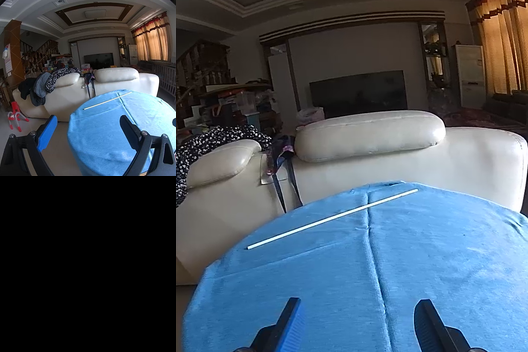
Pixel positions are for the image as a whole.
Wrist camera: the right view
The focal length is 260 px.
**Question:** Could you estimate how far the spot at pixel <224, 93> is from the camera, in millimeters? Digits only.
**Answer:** 3196

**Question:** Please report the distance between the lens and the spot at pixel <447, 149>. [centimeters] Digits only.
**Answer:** 89.0

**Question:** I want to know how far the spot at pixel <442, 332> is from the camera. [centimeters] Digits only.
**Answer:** 7.7

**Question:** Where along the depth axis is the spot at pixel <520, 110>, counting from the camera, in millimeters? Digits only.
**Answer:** 2774

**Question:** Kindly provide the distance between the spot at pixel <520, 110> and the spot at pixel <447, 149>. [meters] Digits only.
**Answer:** 2.707

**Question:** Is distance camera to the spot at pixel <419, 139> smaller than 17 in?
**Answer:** No.

